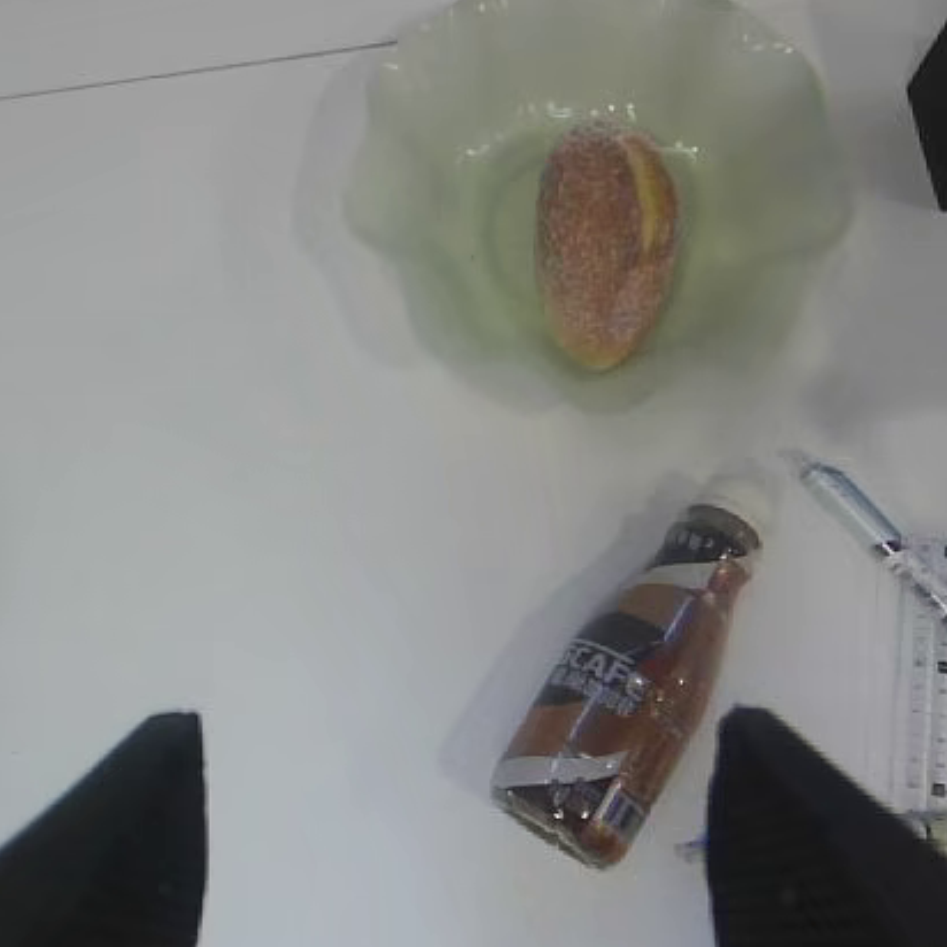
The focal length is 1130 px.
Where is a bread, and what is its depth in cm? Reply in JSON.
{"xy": [605, 203], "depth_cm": 47.8}
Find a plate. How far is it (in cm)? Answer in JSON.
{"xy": [488, 81], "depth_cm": 54.0}
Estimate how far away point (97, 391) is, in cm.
52.7
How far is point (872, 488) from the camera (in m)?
0.51
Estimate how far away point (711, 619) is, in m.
0.45
